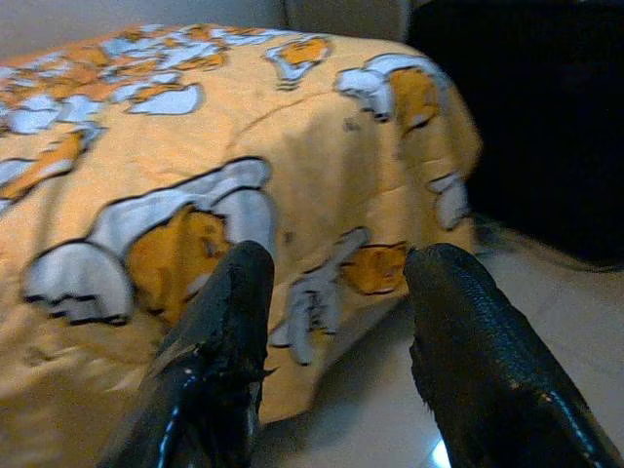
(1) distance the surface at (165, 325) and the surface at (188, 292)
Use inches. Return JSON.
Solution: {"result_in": 2}
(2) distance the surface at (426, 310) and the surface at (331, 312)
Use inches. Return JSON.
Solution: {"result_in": 25}
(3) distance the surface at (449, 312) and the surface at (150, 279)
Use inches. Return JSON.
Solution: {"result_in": 18}
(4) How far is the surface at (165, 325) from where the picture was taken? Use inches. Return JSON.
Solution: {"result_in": 20}
